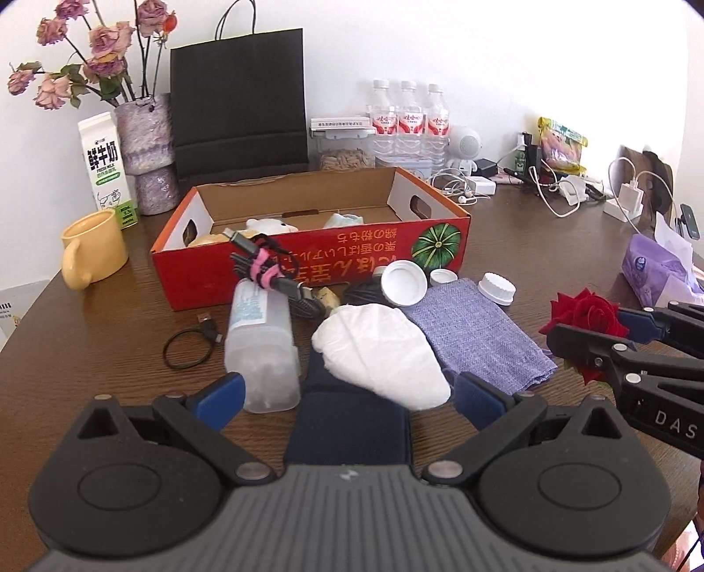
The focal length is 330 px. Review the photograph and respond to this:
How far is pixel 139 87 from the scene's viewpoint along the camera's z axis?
0.455 m

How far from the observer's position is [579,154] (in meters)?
0.737

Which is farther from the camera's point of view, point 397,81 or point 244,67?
point 397,81

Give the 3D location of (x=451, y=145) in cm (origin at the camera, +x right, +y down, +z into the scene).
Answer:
(23.2, -34.1, 67.6)

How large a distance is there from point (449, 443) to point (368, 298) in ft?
0.484

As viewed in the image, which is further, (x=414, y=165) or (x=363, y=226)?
(x=414, y=165)

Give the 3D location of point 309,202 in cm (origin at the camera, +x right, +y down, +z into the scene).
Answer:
(-6.6, -14.8, 51.1)

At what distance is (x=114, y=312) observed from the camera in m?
0.313

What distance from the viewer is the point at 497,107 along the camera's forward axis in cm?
67.6

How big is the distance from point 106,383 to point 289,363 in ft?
0.614

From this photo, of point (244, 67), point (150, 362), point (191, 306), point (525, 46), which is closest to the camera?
point (150, 362)

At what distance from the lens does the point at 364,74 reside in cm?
59.6

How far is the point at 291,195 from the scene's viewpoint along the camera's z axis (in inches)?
19.58

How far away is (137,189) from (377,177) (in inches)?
18.94

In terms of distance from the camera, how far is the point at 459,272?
37.5cm

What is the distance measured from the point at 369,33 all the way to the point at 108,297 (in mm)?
695

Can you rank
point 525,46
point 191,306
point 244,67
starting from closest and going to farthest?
1. point 191,306
2. point 244,67
3. point 525,46

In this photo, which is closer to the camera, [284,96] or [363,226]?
[363,226]

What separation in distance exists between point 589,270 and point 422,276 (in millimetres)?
299

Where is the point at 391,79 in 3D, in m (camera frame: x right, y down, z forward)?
(0.092, -0.474, 0.610)

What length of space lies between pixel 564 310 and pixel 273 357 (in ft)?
0.591

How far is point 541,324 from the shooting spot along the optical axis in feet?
0.963

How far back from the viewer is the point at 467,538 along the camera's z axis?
39 mm
